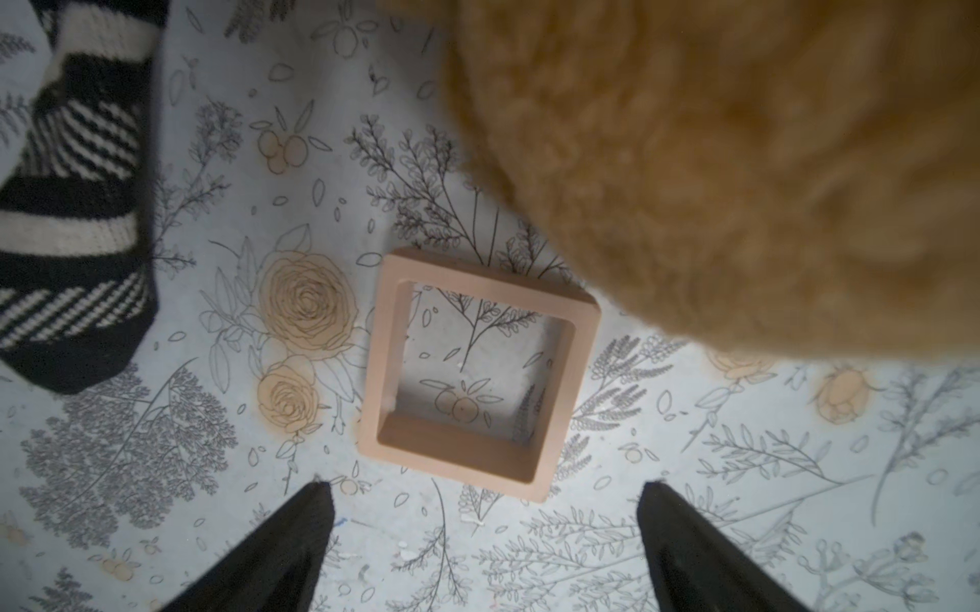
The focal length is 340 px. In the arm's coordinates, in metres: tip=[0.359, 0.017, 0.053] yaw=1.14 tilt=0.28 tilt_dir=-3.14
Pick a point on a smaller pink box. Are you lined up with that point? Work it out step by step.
Smaller pink box: at (456, 456)
Where the gripper would land: (499, 419)
Offset right in the picture ≈ -0.014 m
Offset up in the picture ≈ -0.006 m
Picture right, in the arm's axes = (cos(yaw), sin(yaw)) = (cos(1.14), sin(1.14)) = (0.418, 0.909)
Picture up, in the arm's axes = (-sin(yaw), cos(yaw)) = (-0.909, 0.418)
Move = offset right × picture right + offset up × picture up = -0.014 × (0.418, 0.909) + (-0.006) × (-0.909, 0.418) = (0.000, -0.015) m
Goal = tip + move = (0.359, 0.017) + (0.000, -0.015) = (0.359, 0.002) m
Distance to move = √(0.000² + (-0.015)²) = 0.015 m
Lined up (within 0.02 m)? 0.015 < 0.02, so yes
